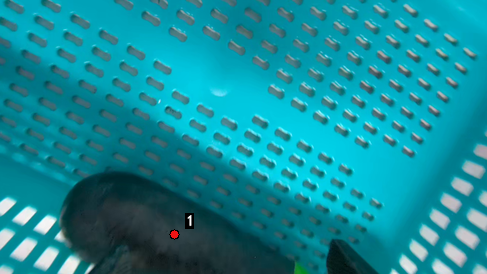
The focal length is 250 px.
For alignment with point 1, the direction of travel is left.
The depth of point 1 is 5.1 inches.
